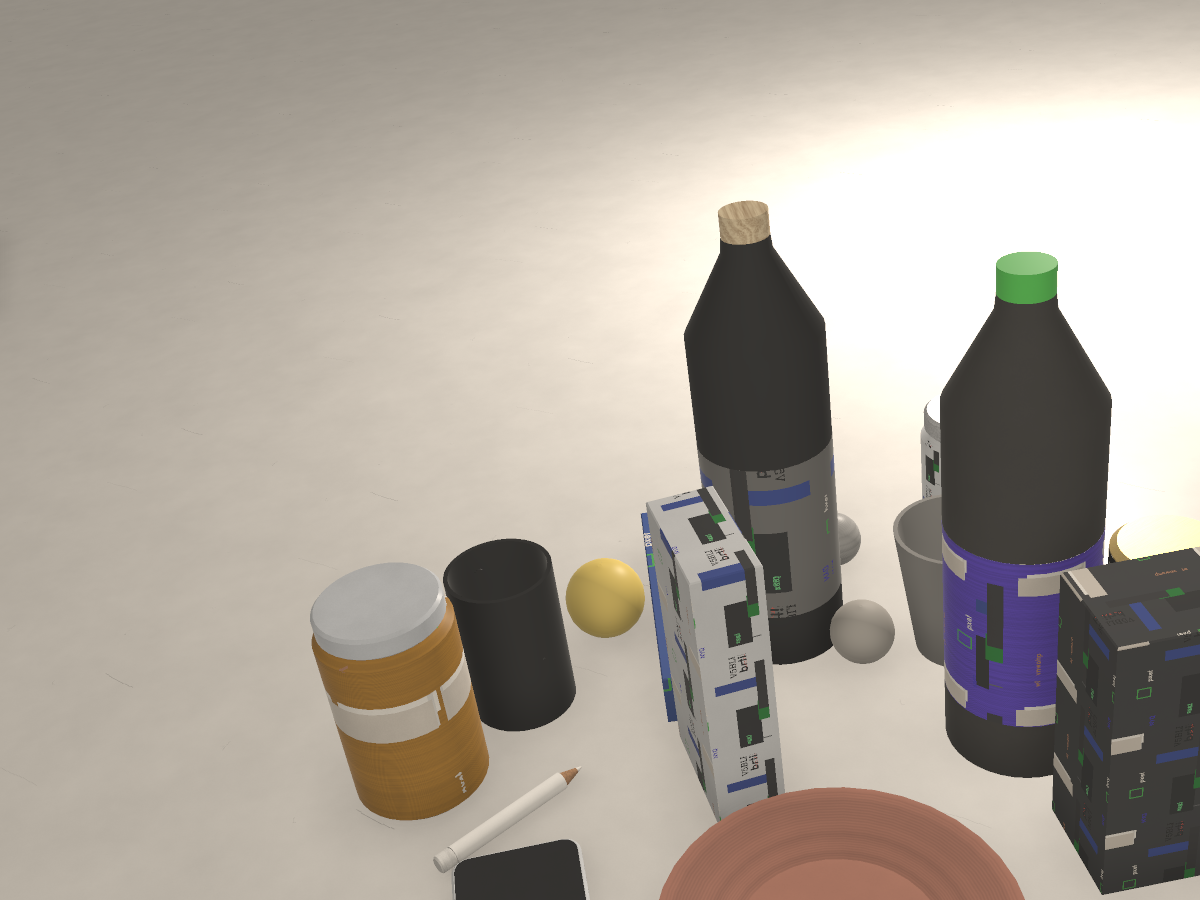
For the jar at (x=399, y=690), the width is 8.4 centimetres.
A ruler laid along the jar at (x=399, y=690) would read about 15.9 centimetres.
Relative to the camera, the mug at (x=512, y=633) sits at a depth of 86.3 centimetres.
